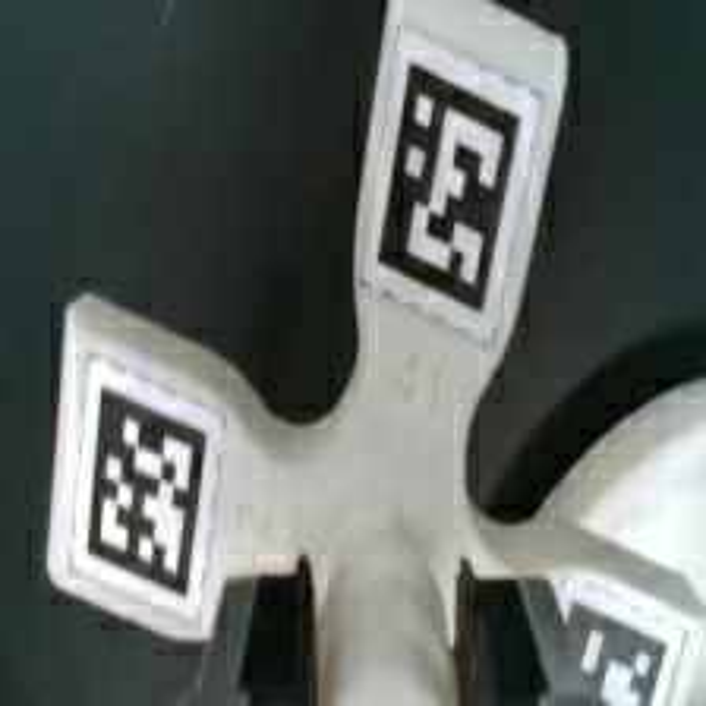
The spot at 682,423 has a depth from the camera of 17.4 cm.
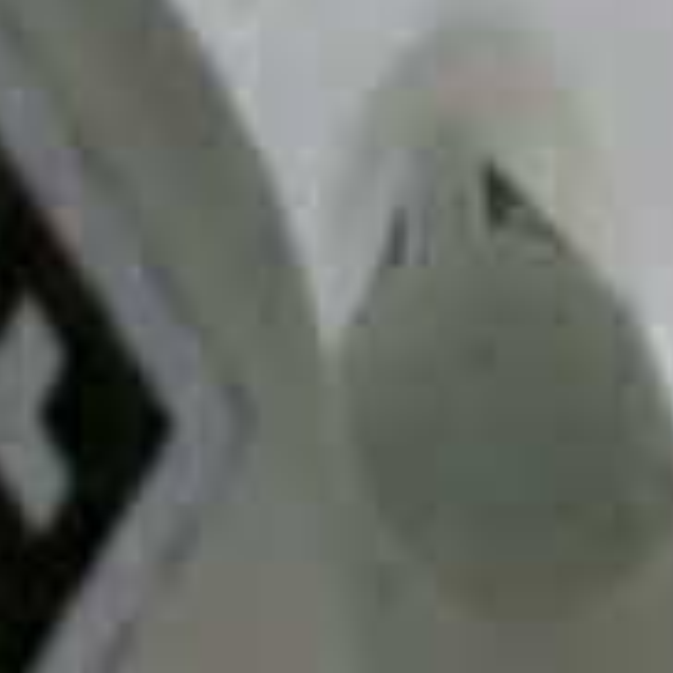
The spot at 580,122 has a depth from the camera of 16.2 cm.
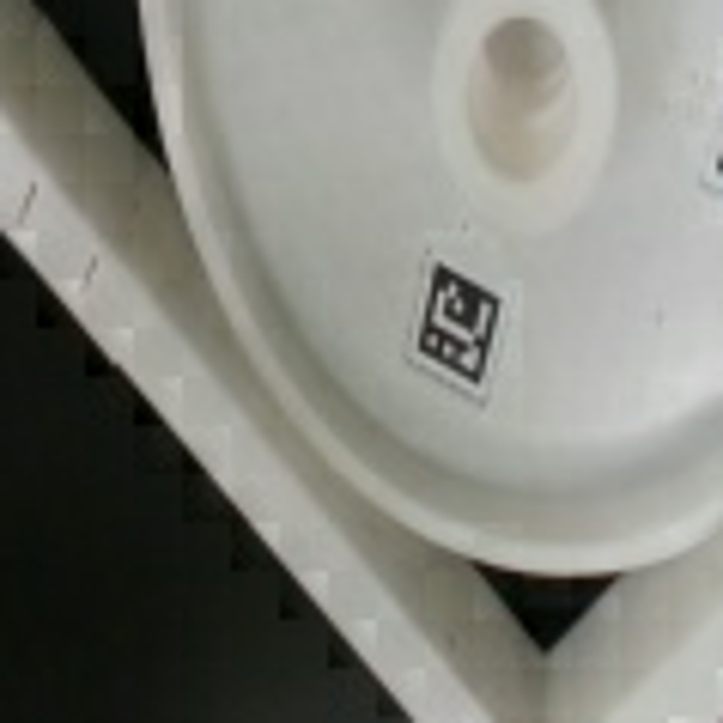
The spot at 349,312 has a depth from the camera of 29.1 cm.
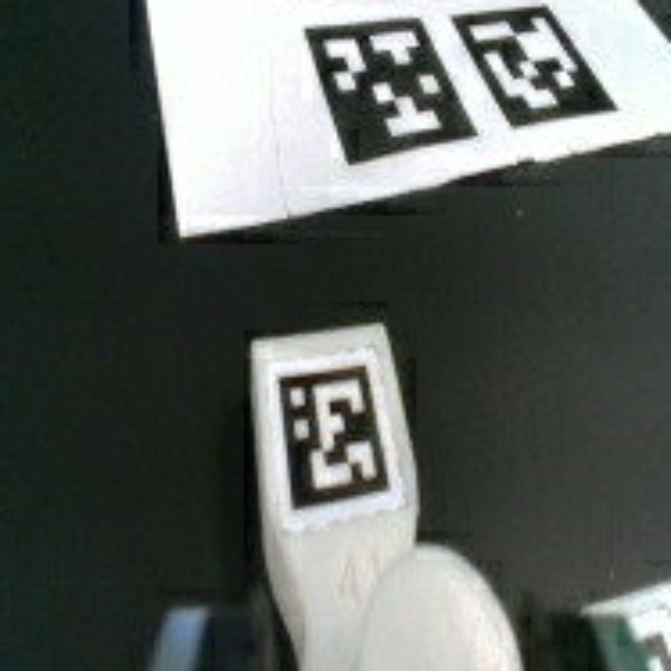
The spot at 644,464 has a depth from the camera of 13.7 cm.
